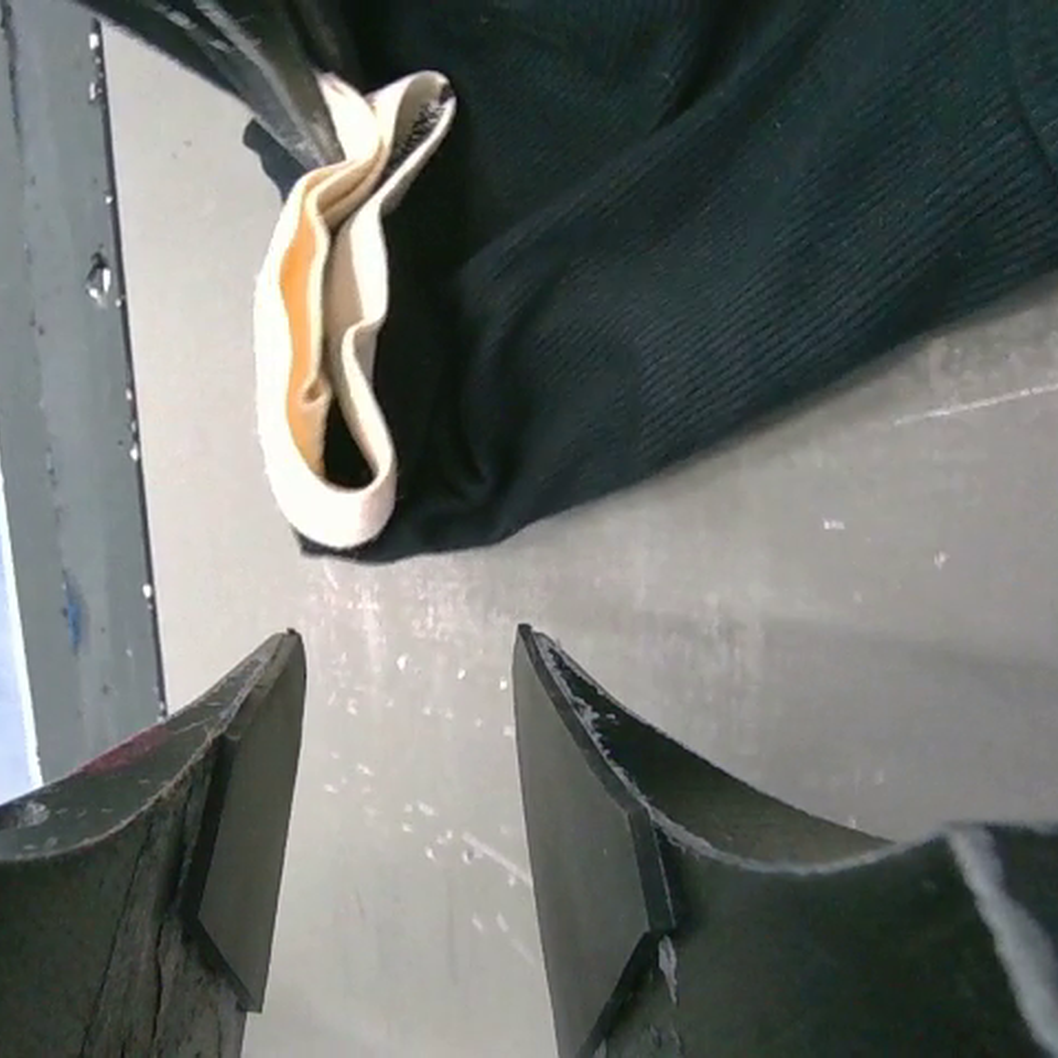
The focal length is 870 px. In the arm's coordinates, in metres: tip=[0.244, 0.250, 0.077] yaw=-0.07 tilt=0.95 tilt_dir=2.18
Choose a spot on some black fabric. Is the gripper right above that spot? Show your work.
Black fabric: at (686, 208)
Going straight down, the gripper lands at: (599, 587)
Gap right in the picture ~ 0.023 m
Gap up in the picture ~ 0.079 m
Picture right, in the arm's axes = (cos(yaw), sin(yaw)) = (cos(-0.07), sin(-0.07)) = (0.998, -0.070)
Picture up, in the arm's axes = (-sin(yaw), cos(yaw)) = (0.070, 0.998)
Move = gap right * picture right + gap up * picture up = 0.023 * (0.998, -0.070) + 0.079 * (0.070, 0.998) = (0.028, 0.077) m
Target = tip + move = (0.244, 0.250) + (0.028, 0.077) = (0.272, 0.327) m
Length of the move = sqrt(0.028**2 + 0.077**2) = 0.082 m
Lined up (within 0.02 m)? 0.082 >= 0.02, so no
